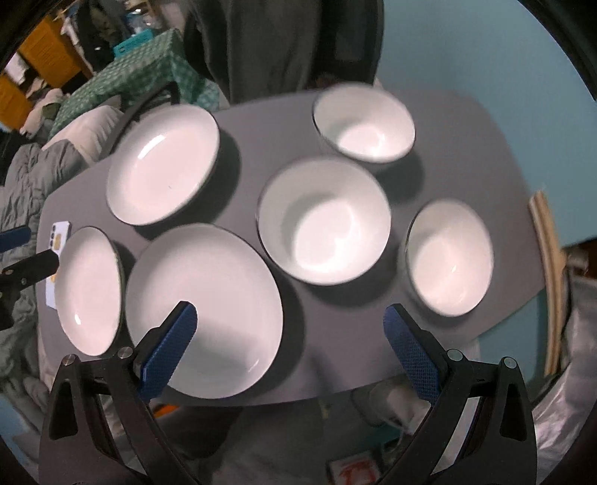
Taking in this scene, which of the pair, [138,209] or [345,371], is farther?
[138,209]

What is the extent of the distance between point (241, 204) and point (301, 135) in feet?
0.376

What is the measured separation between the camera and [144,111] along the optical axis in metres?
1.122

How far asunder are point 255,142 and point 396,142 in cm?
17.4

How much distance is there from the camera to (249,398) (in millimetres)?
200

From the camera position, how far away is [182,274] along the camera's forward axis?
21.7 centimetres

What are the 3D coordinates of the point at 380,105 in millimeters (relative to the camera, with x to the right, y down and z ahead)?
(113, -169, 230)

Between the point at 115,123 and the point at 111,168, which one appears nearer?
the point at 111,168

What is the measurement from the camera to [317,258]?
22.2 cm

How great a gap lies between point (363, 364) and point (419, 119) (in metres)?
0.336

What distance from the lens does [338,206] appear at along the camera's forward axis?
23.2cm

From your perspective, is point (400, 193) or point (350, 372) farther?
point (400, 193)

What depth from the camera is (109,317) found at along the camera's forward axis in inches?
8.32

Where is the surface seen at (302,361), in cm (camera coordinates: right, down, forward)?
(1.3, 11.9, 20.8)

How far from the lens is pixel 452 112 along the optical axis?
27.2cm

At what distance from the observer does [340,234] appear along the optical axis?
0.227 m

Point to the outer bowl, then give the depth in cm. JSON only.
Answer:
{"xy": [450, 256], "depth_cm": 21.8}

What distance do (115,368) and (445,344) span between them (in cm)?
29.2
